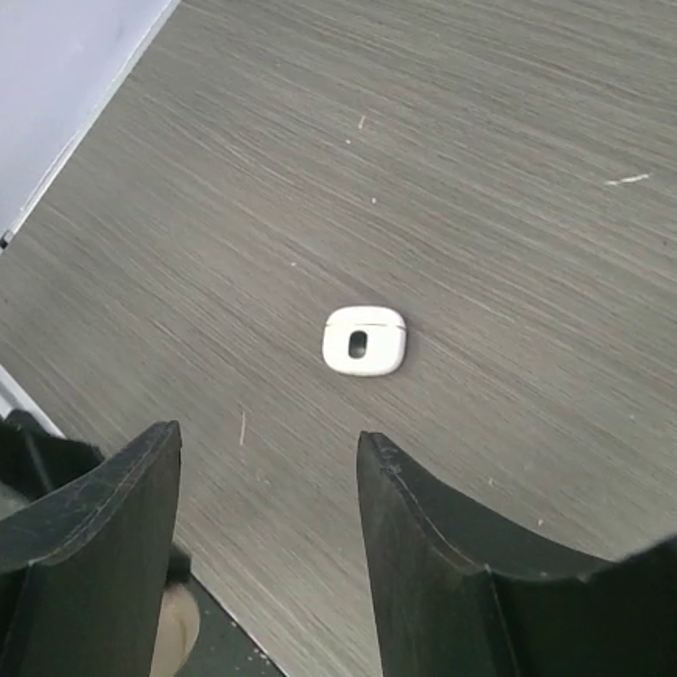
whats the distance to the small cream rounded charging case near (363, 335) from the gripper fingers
Looks like 10.2in.
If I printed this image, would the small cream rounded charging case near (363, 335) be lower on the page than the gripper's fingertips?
No.
